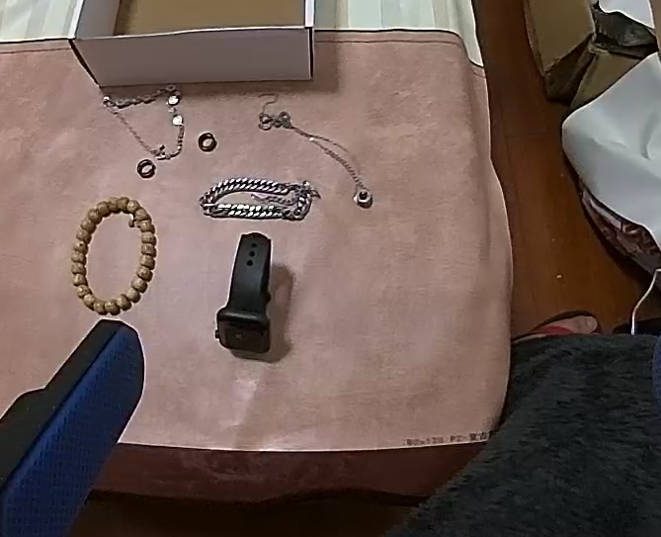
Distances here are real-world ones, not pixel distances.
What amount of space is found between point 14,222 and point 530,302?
70.8 centimetres

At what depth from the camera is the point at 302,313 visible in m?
0.422

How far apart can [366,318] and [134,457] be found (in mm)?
191

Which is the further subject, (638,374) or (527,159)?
(527,159)

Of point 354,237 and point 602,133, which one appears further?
point 602,133

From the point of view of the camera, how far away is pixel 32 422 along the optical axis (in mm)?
84

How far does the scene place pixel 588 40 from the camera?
767 mm

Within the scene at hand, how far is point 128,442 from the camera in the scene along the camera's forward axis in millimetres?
399

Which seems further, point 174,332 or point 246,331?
point 174,332

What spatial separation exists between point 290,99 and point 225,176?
0.263 feet

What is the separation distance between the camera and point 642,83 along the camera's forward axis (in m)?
0.754

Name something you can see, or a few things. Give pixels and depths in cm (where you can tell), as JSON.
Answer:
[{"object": "black smartwatch", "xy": [251, 293], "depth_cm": 37.5}, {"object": "wooden bead bracelet", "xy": [118, 258]}, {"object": "silver chain bracelet", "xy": [258, 199]}, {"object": "open white cardboard box", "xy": [202, 55], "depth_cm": 42.4}]

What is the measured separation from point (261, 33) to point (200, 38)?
45mm

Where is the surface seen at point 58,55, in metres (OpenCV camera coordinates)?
(-0.242, -0.173, 0.471)

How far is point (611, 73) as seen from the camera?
779mm

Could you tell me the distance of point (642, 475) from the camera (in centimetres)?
29.2

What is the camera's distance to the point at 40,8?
18.98 inches

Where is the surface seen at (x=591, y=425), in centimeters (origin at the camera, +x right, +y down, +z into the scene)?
(14.6, 9.6, 32.2)
